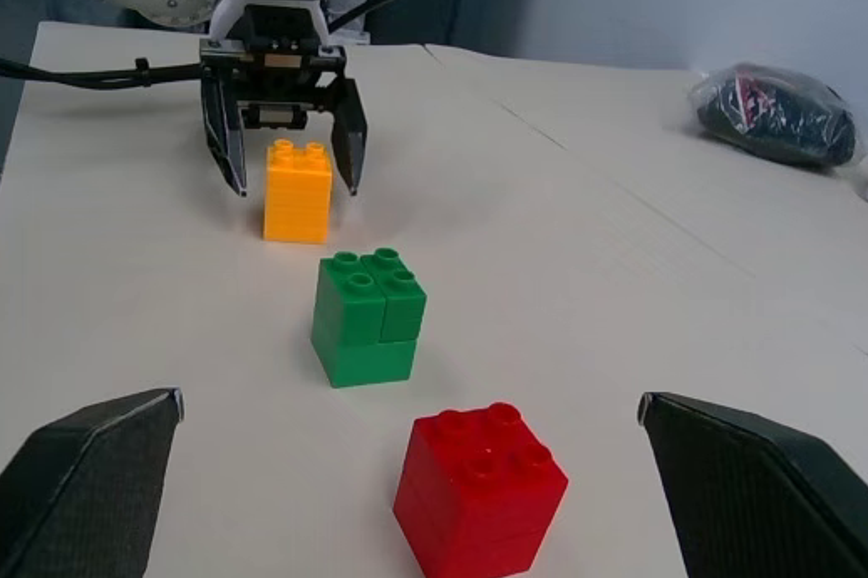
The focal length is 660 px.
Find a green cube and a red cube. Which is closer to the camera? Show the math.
Green cube: pixel (404, 314), depth ≈ 23.4 cm
Red cube: pixel (483, 486), depth ≈ 16.2 cm
Depths: 16.2 < 23.4
Closer: red cube
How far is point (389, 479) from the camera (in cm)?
21.3
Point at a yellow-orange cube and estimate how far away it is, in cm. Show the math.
Location: (300, 171)
Edges: (294, 242), (301, 150)
Apparent size = √((301 - 294)² + (242 - 150)²) = 92 px
True size ≈ 4.4 cm
Depth = focal length × true size / apparent size = 660 × 4.4 / 92 = 31.6 cm
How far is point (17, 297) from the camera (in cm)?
26.4
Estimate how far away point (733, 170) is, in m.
0.56
